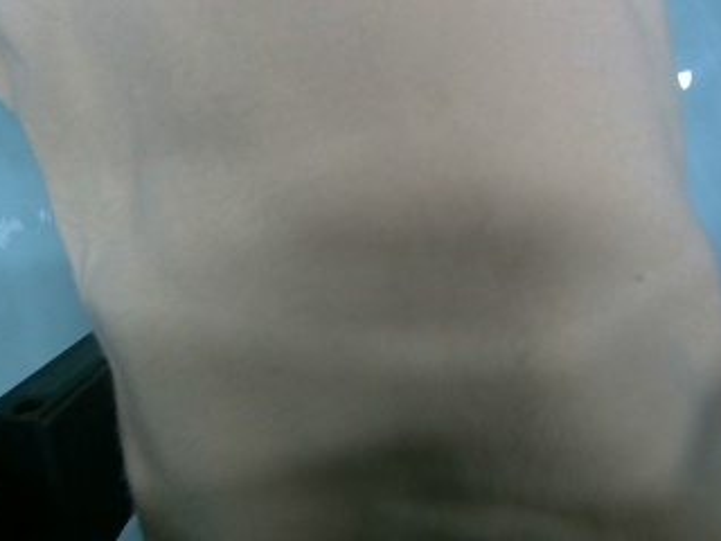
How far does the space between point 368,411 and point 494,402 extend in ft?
0.05

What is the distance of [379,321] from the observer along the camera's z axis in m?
0.07

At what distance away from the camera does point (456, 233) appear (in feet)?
0.21

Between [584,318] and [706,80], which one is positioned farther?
[706,80]

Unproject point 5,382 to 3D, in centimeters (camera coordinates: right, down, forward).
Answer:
(-7.1, 2.2, 10.2)

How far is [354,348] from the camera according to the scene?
0.214 ft

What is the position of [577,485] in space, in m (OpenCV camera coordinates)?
(0.027, 0.027, 0.060)

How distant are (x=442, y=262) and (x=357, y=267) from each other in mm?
11

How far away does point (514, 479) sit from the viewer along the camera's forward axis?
62mm

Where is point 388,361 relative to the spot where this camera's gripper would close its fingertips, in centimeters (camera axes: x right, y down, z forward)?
(-1.3, 0.4, -4.8)

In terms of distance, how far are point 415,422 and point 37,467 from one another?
44mm

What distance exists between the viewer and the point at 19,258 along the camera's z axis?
104 millimetres

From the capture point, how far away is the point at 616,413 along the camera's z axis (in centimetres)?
6.0

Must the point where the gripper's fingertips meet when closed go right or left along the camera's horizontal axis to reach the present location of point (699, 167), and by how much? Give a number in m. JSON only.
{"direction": "right", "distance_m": 0.052}

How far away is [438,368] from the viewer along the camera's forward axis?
0.210 ft

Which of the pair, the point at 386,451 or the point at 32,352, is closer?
the point at 386,451

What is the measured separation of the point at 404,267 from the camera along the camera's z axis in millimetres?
65

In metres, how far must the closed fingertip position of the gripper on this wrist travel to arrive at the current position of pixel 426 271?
0.05

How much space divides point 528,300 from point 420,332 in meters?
0.01

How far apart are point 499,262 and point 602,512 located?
0.03 m

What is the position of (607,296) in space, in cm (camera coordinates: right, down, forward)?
(3.2, 0.3, 6.1)

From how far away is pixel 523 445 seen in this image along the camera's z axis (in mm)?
61

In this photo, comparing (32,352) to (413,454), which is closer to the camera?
(413,454)

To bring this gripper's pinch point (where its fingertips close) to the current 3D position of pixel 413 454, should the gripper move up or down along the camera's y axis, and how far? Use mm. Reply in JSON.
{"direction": "down", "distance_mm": 17}
